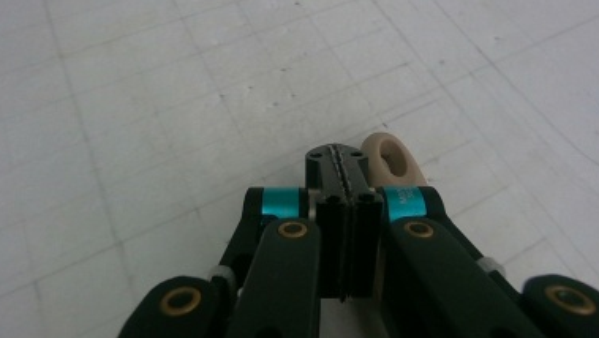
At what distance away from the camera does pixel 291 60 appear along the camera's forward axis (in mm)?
133

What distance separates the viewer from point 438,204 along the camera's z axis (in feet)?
0.25

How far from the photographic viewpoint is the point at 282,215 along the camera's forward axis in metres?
0.08

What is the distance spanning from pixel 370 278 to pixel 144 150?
3.27 inches

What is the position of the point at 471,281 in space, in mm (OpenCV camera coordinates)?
(27, 18, 54)

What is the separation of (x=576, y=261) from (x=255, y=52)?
0.427ft

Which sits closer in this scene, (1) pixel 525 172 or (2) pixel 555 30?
(1) pixel 525 172

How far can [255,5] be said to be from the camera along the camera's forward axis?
14.4 cm

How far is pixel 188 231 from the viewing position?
0.10m

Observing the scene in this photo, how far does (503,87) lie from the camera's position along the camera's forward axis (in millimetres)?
133

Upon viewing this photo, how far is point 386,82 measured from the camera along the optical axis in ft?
0.43

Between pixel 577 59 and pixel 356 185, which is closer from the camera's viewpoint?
pixel 356 185

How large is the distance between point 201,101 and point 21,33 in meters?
0.08

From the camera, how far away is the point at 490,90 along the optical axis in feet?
0.43

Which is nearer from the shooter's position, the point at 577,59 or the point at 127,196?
the point at 127,196

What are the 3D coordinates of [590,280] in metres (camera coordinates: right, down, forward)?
(0.089, 0.034, 0.105)

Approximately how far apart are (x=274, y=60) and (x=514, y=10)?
112 mm

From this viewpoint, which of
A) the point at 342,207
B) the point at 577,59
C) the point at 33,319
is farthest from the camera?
the point at 577,59

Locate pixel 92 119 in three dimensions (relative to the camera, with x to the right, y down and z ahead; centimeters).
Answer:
(-7.2, -1.7, 11.8)

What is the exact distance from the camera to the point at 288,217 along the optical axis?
0.256 ft

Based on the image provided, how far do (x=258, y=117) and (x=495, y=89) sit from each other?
0.303 ft

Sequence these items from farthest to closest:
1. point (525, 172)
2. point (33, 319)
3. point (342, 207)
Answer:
point (525, 172)
point (33, 319)
point (342, 207)
